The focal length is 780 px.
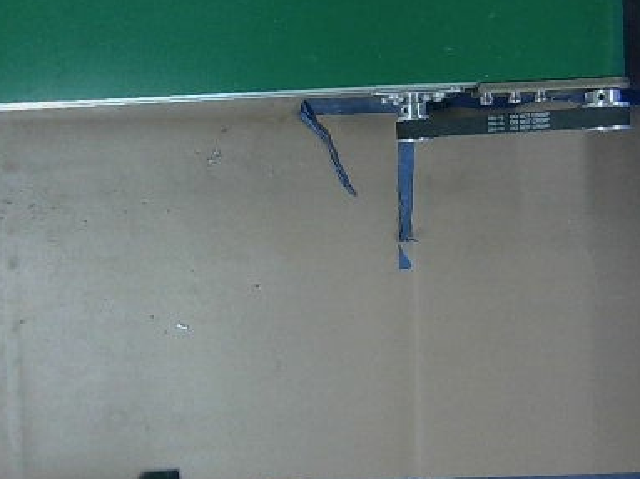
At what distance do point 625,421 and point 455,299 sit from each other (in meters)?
0.132

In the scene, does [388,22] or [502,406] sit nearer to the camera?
[388,22]

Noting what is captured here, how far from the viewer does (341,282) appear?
0.485 m

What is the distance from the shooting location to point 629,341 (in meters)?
0.479

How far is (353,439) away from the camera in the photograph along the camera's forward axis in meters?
0.493

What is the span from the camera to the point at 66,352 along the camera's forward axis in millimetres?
497

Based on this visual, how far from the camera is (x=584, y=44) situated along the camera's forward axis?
39.5 cm

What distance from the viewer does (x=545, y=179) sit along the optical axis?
473mm

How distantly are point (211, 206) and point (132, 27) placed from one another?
12.2 cm

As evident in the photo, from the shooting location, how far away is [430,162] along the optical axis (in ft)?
1.560

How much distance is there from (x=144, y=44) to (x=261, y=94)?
6.7cm

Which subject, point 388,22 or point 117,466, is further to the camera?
point 117,466

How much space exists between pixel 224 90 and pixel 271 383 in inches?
7.46

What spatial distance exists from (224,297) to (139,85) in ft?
0.479

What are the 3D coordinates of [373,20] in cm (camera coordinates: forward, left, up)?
(40.1, -2.8, 11.5)

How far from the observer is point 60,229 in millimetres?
490

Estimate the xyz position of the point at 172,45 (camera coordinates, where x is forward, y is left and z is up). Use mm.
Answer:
(408, 77, 102)

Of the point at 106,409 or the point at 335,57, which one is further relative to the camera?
the point at 106,409

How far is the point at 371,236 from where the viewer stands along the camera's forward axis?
48.1 centimetres

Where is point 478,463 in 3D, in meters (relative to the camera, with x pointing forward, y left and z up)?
(0.491, -0.100, -0.141)

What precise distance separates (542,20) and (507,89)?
0.041 meters
